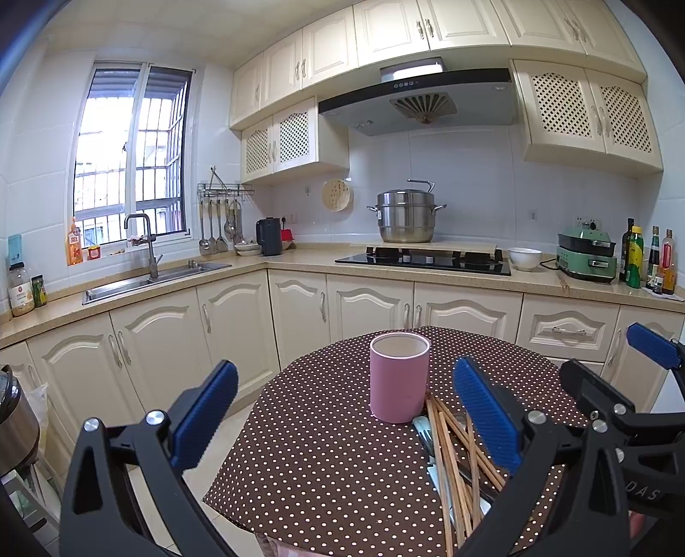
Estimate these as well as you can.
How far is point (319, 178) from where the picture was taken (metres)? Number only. 1.73
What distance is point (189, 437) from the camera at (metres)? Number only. 0.06
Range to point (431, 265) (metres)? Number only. 1.00
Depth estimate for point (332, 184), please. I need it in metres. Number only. 1.66
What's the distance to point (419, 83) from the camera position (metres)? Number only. 0.78
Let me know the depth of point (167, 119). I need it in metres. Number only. 1.55
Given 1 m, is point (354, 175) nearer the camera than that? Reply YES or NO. NO.
